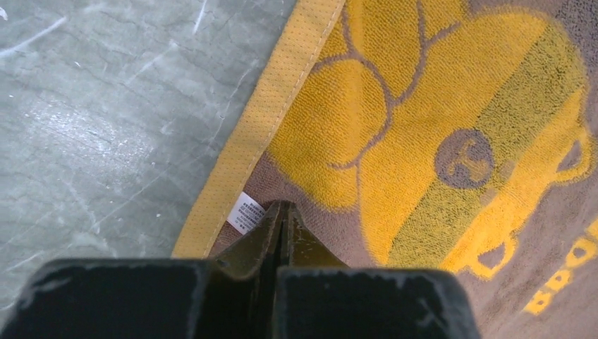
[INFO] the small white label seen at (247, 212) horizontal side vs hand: Left
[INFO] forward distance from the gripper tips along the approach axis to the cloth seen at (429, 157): 0.030 m
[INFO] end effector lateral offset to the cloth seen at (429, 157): Right: 0.077 m
